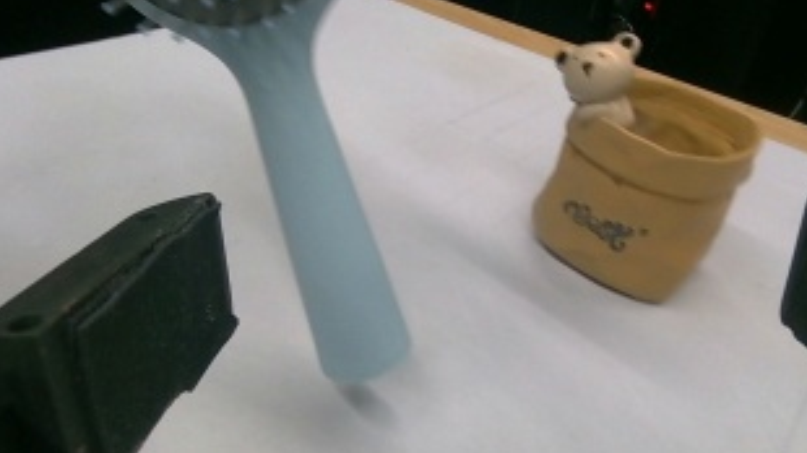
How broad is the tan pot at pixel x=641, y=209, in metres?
0.072
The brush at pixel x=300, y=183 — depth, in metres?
0.163
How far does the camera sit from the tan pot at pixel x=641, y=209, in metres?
0.227
